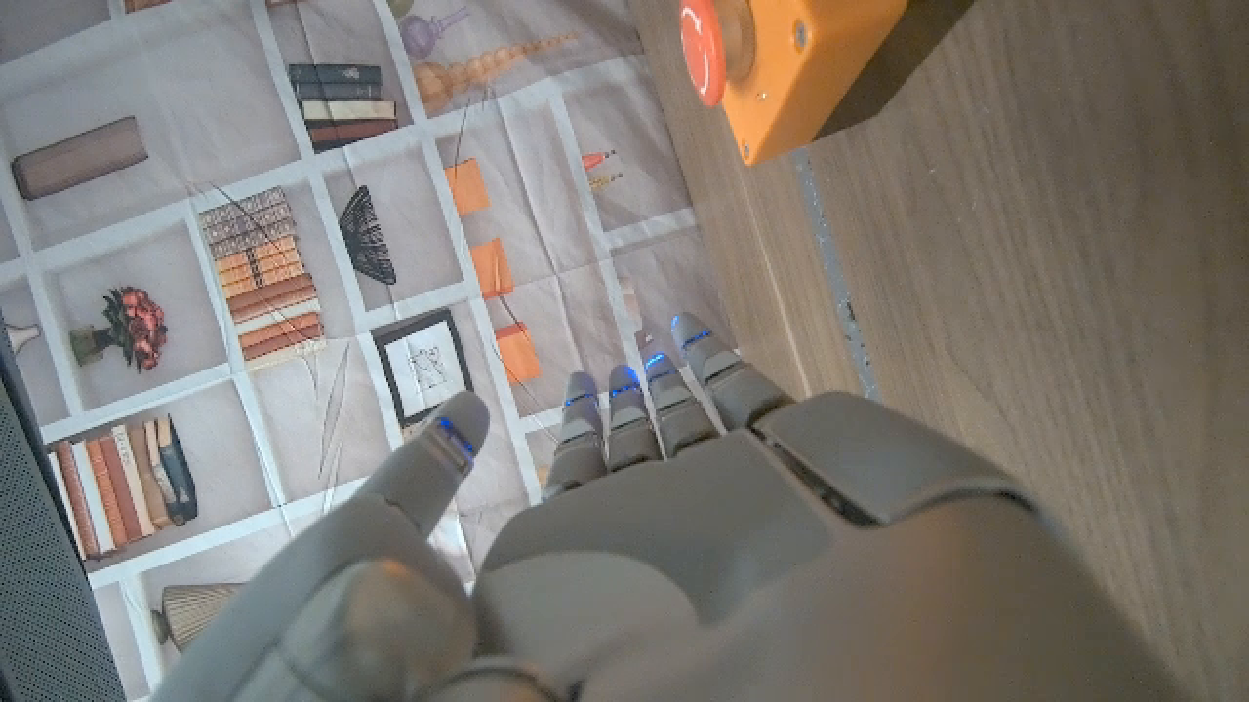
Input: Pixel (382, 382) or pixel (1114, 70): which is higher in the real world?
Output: Pixel (382, 382).
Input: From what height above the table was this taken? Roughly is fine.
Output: 6 inches.
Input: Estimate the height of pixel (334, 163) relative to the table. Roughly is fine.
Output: 15 inches.
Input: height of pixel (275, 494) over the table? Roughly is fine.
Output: 23 inches.
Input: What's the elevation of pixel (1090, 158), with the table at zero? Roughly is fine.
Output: 0 inches.
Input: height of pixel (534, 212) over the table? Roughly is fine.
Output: 7 inches.
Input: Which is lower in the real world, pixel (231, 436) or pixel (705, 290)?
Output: Pixel (705, 290).
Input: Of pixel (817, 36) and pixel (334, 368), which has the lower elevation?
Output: Pixel (817, 36).
